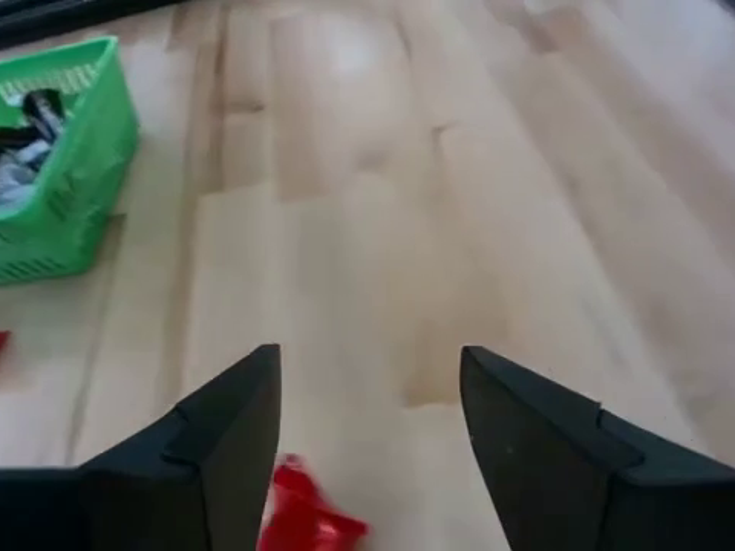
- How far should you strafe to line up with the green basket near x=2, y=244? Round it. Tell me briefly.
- Around 6 in to the left.
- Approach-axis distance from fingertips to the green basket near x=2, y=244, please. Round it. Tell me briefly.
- 5 in.
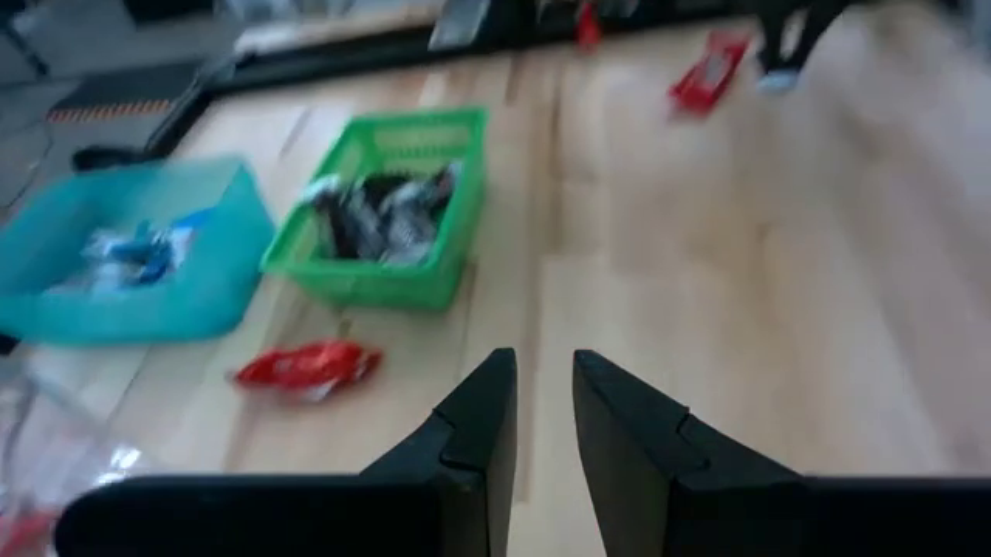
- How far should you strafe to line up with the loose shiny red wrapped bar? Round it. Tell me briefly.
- Around 5 in to the left.
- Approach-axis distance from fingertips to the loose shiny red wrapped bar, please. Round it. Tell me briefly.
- 6 in.
